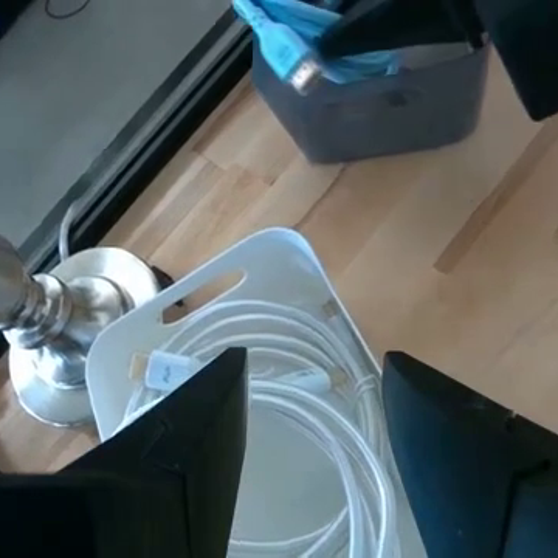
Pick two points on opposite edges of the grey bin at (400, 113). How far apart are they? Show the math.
True size ≈ 13.2 cm
Opposite edges: (266, 101), (480, 107)
Apparent size = √((480 − 266)² + (107 − 101)²) = 214 px
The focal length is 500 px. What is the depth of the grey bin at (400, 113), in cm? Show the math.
Depth = focal length × true size / apparent size = 500 × 13.2 / 214 = 30.8 cm
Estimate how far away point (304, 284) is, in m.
0.29
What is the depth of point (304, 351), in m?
0.28
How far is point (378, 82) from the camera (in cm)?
28.3
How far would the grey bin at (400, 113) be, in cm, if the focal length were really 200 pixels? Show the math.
Depth = focal length × true size / apparent size = 200 × 13.2 / 214 = 12.3 cm
